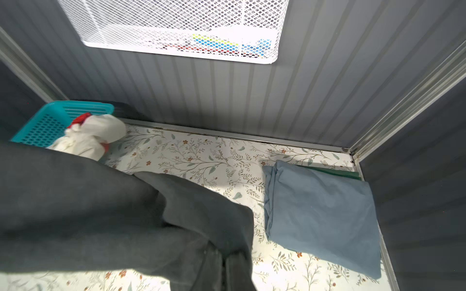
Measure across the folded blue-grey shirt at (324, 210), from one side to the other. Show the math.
Physical span ≈ 21.0 cm
Opposite edges: (313, 255), (333, 175)
Span in the image = √((333 − 313)² + (255 − 175)²) = 82 px
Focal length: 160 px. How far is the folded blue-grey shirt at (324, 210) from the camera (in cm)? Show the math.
Distance = focal length × physical span ÷ span in the image = 160 × 21.0 ÷ 82 = 41.0 cm
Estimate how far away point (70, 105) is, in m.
0.604
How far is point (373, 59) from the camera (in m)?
0.381
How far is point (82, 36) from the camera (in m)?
0.326
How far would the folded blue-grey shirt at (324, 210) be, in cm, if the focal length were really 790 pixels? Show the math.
Distance = focal length × physical span ÷ span in the image = 790 × 21.0 ÷ 82 = 202.3 cm
